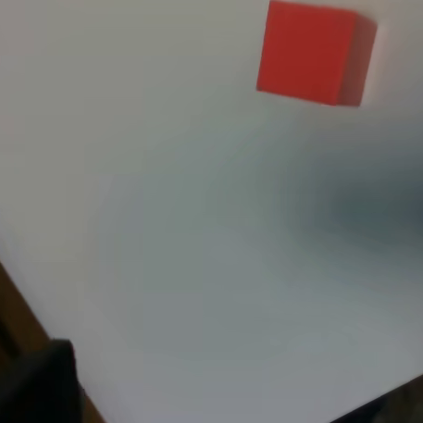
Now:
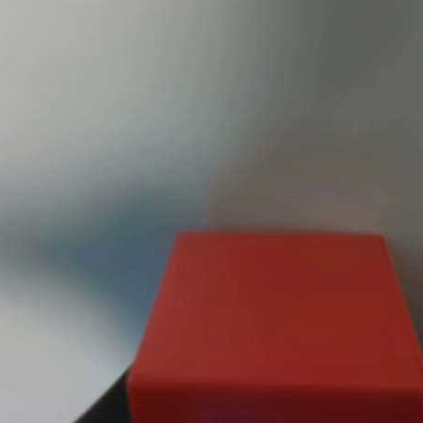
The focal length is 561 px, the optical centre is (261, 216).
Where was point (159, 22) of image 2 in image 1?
out of view
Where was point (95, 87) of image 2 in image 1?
out of view
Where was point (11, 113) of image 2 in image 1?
out of view
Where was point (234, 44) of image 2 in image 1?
out of view
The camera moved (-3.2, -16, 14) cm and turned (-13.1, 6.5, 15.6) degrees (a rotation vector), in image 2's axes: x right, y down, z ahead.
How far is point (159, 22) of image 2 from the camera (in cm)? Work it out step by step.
In image 1: out of view, so can't triangulate
Estimated depth ≈ 9.1 cm
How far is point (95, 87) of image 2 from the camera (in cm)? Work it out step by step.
In image 1: out of view, so can't triangulate
Estimated depth ≈ 9.9 cm
